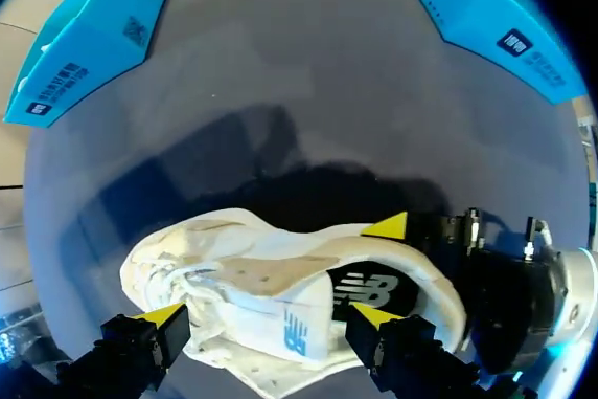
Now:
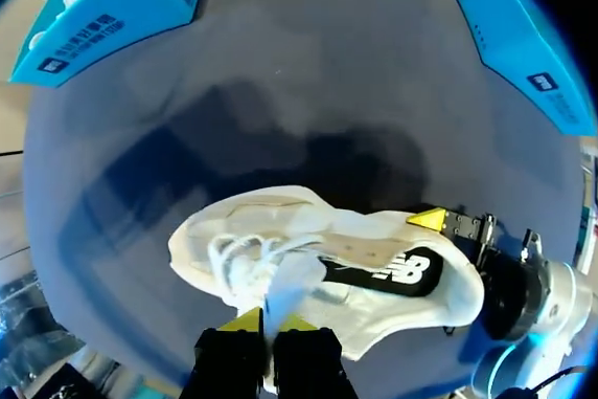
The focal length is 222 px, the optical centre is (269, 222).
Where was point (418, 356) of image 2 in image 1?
hidden
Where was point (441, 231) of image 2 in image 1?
[404, 240]
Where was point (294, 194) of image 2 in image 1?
[226, 216]
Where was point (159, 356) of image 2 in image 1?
hidden
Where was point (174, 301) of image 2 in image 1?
hidden
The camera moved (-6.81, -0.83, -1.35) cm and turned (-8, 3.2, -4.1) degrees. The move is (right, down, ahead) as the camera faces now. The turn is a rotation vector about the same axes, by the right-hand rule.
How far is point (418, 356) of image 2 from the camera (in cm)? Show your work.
Same point in image 1: hidden, so can't triangulate
Depth ≈ 24.7 cm
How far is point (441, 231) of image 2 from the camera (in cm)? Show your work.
Same point in image 1: (404, 240)
Lens distortion: too large to triangulate
Depth ≈ 15.8 cm
